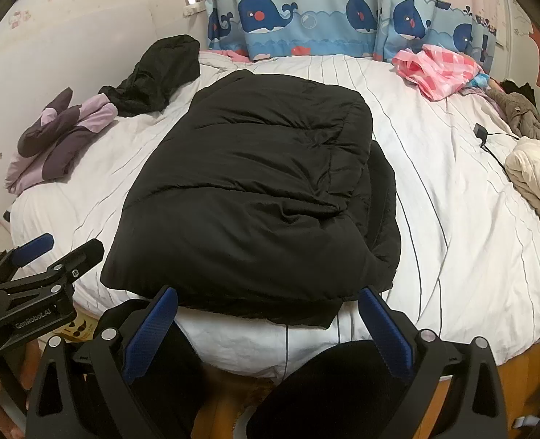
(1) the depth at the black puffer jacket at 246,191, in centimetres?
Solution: around 16 centimetres
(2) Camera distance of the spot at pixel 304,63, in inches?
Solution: around 34 inches
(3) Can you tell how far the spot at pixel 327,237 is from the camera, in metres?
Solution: around 0.15 metres
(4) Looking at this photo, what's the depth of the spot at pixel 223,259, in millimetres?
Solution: around 144 millimetres
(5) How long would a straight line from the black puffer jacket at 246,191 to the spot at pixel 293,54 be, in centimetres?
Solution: around 118 centimetres
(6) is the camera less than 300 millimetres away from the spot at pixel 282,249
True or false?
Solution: true
